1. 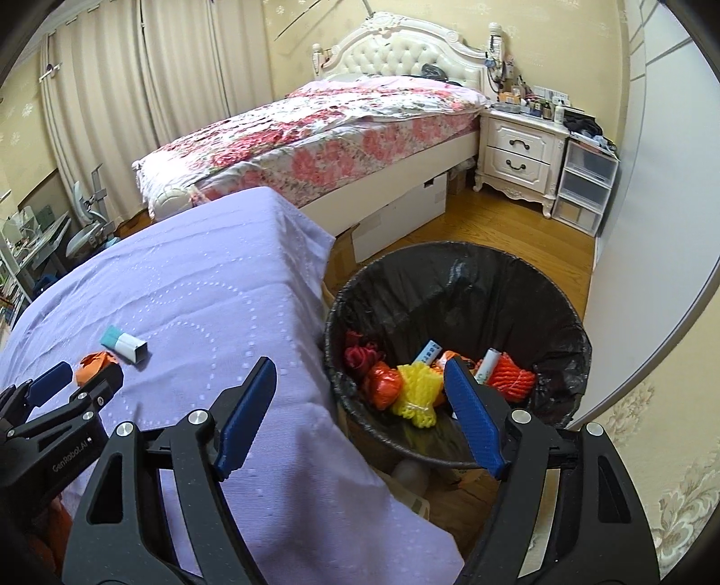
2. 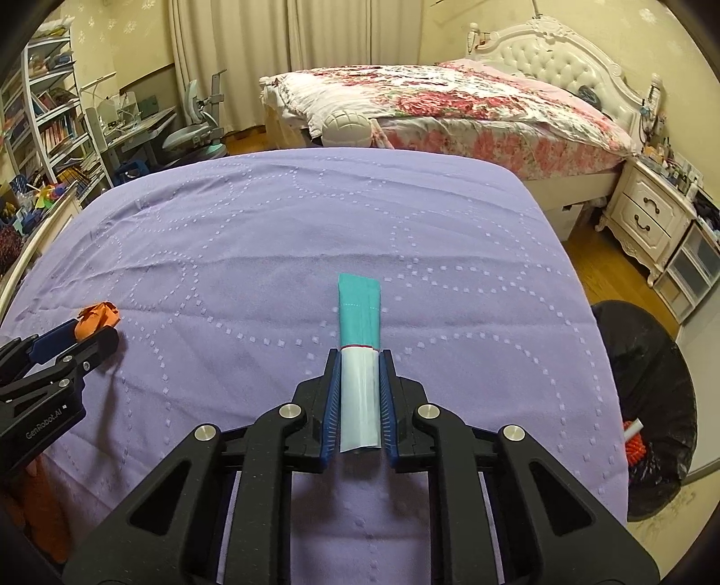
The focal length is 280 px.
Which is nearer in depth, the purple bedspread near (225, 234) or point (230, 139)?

purple bedspread near (225, 234)

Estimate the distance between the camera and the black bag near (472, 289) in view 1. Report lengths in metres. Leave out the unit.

0.337

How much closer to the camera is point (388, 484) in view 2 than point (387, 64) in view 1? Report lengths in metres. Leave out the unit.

1.626

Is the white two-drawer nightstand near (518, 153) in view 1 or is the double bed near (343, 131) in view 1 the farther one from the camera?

white two-drawer nightstand

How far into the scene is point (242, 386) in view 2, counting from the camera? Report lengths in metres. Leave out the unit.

0.127

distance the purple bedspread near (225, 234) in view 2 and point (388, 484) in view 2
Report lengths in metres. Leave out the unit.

0.214

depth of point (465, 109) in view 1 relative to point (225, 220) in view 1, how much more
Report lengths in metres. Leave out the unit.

0.829

